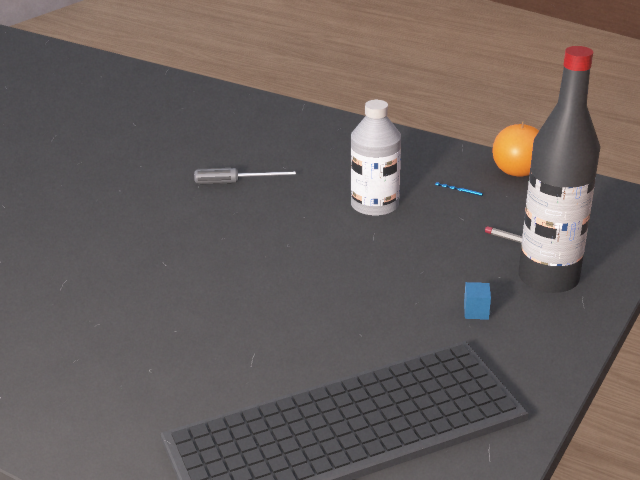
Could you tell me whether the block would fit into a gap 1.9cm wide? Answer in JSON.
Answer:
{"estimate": false}
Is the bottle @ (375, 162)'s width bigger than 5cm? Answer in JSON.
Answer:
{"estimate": true}
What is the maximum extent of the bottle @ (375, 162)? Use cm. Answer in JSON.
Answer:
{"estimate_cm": 16}
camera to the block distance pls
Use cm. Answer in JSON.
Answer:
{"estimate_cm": 118}
